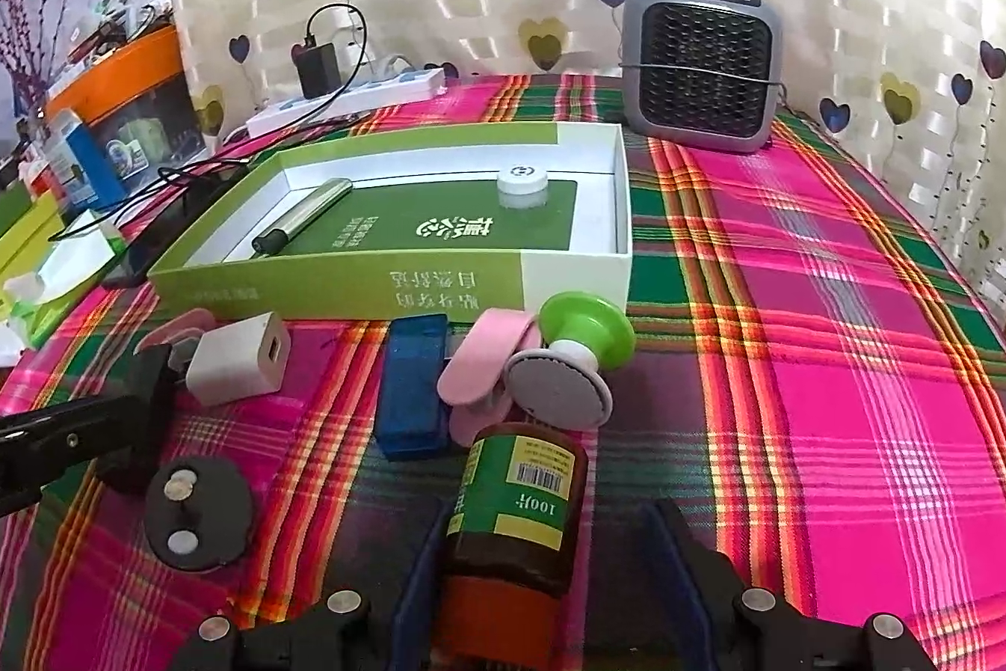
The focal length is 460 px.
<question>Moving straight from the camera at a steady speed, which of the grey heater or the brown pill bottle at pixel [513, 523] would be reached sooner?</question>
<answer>The brown pill bottle.</answer>
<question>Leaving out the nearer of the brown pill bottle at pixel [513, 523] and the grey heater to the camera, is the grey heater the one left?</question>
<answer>Yes.</answer>
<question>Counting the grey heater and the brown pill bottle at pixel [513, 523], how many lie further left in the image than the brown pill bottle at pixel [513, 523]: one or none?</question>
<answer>None.</answer>
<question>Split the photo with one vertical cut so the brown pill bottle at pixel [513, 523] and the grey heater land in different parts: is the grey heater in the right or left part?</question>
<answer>Right.</answer>
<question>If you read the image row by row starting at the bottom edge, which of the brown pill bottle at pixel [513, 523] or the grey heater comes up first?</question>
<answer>The brown pill bottle.</answer>
